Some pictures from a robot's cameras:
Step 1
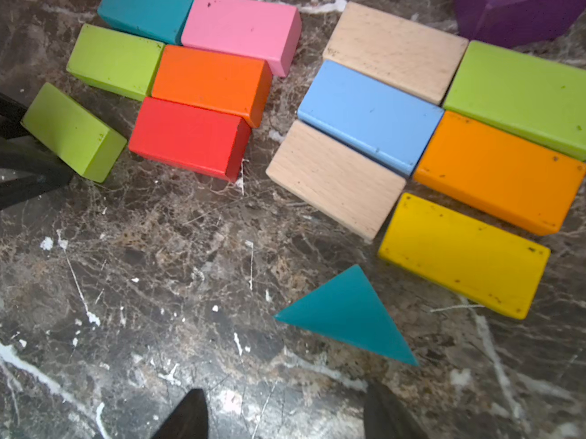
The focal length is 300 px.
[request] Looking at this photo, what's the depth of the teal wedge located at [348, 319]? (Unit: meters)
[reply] 0.115m.
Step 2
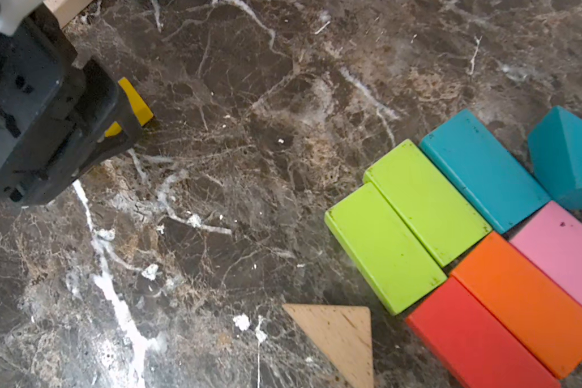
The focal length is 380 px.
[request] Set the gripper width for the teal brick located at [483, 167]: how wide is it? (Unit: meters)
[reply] 0.031m.
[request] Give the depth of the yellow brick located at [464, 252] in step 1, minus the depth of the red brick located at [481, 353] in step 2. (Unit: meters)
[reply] -0.050m.
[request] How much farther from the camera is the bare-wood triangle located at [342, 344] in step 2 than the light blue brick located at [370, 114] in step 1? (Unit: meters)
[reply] 0.035m.
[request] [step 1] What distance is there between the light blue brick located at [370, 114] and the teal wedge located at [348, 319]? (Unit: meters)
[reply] 0.086m.
